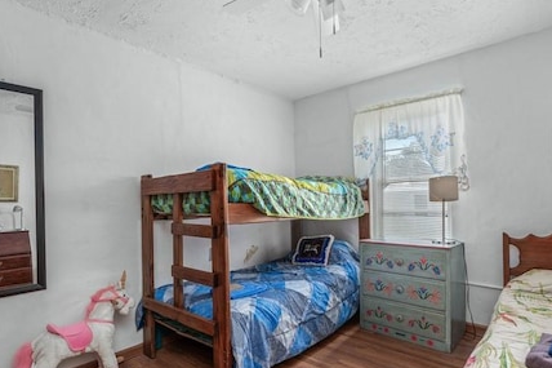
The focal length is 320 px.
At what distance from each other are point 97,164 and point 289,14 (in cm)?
176

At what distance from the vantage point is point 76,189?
7.53 feet

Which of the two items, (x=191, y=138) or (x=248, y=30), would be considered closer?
(x=248, y=30)

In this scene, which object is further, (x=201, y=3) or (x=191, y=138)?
(x=191, y=138)

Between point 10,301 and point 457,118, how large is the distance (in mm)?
3645

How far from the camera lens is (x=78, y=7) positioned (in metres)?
2.22

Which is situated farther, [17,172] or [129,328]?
[129,328]

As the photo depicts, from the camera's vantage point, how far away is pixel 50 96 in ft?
7.36

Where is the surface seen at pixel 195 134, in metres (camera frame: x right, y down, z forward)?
(-0.76, -0.45, 3.09)

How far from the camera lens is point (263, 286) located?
256 centimetres

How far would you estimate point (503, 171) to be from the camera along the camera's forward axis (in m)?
2.64

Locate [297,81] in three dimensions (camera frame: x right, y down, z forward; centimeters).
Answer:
(25, -111, 359)

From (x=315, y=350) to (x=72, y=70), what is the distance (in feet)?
9.15

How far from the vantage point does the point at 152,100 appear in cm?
279

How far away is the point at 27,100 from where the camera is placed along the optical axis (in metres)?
2.12

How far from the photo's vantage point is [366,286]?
2.87m

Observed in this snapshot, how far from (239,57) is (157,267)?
1976 mm

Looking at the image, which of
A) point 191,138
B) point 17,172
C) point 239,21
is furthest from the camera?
point 191,138

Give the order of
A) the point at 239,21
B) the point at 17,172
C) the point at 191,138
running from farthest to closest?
1. the point at 191,138
2. the point at 239,21
3. the point at 17,172

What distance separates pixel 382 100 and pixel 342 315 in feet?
7.34

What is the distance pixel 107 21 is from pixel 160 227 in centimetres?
157

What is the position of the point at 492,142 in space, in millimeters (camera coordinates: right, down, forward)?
(1869, -347, 2712)

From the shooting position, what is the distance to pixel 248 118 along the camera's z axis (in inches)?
143
